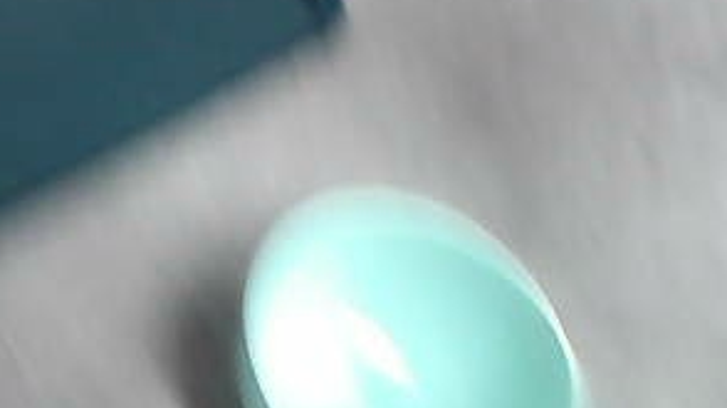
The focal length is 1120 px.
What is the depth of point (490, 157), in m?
0.510
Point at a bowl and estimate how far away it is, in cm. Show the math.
Position in the image: (414, 394)
Edge pixels: (241, 373), (579, 373)
Apparent size = 579 - 241 = 338 px
Real size ≈ 12.4 cm
Depth = focal length * real size / apparent size = 1120 * 12.4 / 338 = 41.1 cm
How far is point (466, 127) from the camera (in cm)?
51.3
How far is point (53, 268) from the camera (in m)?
0.406
